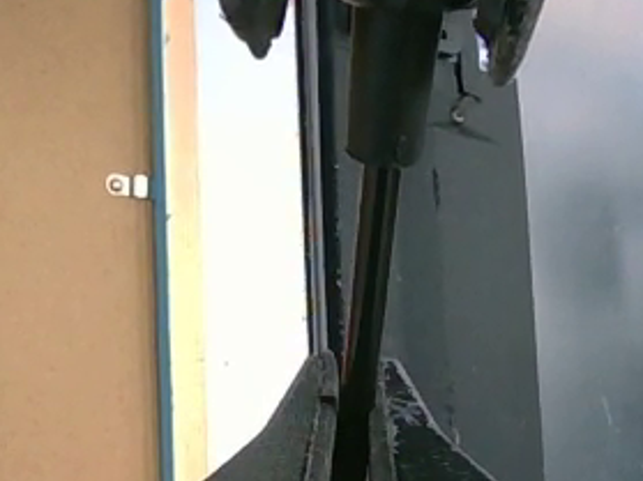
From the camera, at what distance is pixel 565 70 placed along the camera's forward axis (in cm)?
53.6

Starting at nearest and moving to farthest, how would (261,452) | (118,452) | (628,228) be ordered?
(261,452) → (118,452) → (628,228)

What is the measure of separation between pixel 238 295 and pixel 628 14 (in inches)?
14.47

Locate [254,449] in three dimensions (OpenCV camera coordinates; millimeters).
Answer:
(-8, 24, 103)

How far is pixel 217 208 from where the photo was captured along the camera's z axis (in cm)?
37.1

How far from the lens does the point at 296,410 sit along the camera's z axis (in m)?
0.117

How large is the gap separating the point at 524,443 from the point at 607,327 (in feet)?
0.343

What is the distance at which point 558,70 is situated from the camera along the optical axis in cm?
53.3

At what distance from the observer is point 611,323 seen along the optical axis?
1.716 ft

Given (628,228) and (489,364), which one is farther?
(628,228)

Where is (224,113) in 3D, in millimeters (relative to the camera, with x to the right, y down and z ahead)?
(-40, -52, 381)

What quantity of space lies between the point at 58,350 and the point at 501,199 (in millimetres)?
255

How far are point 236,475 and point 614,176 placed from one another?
19.56 inches

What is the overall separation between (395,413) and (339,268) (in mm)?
290

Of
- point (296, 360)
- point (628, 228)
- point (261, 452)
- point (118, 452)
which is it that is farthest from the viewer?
point (628, 228)

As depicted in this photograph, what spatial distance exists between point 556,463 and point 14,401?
0.291 meters

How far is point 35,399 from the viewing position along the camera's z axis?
0.304 m

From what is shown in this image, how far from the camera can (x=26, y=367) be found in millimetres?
304

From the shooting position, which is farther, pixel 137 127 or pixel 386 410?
pixel 137 127

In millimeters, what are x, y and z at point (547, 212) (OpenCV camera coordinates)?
(127, -15, 502)

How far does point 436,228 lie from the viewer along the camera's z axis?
443mm

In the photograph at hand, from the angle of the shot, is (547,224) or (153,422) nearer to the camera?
(153,422)

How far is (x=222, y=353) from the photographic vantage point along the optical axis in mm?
360
